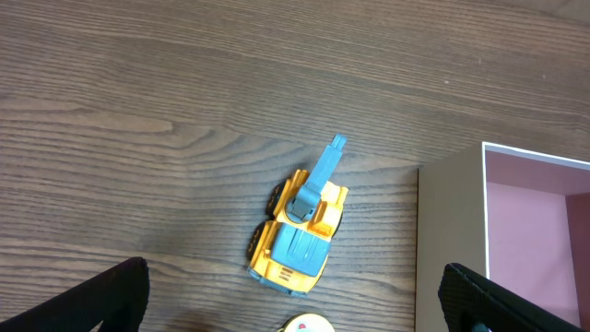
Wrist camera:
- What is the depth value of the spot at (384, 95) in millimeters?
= 341
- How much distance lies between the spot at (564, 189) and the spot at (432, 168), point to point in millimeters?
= 160
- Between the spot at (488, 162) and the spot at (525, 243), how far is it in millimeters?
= 126
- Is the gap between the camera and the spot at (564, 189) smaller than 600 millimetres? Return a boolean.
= true
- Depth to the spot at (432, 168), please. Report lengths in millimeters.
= 300
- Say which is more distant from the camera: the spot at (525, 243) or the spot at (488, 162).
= spot at (525, 243)
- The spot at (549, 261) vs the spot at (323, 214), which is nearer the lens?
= spot at (323, 214)
